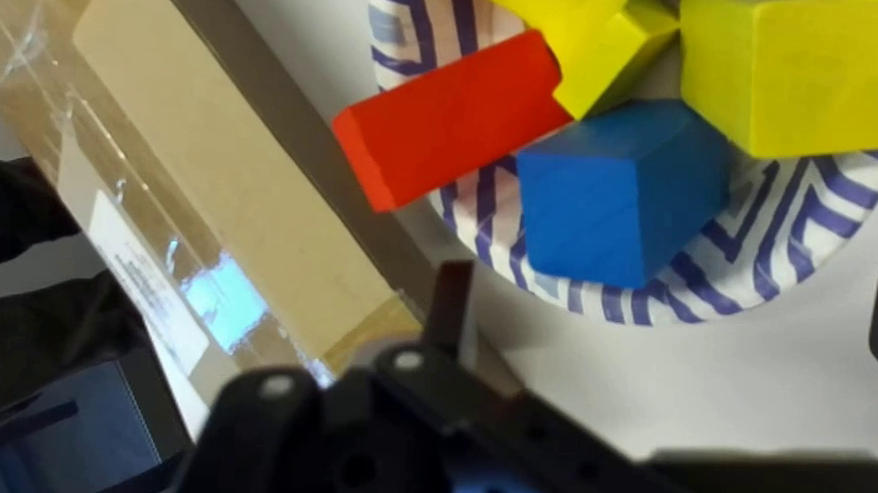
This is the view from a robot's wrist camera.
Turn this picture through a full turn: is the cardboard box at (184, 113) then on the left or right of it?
Left.
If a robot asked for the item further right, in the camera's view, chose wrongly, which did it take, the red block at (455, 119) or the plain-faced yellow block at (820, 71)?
The red block.
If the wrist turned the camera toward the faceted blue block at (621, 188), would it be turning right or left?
Right.
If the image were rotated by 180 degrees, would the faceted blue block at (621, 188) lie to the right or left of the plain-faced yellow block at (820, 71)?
Right.
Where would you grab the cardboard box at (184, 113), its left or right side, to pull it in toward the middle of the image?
Right.
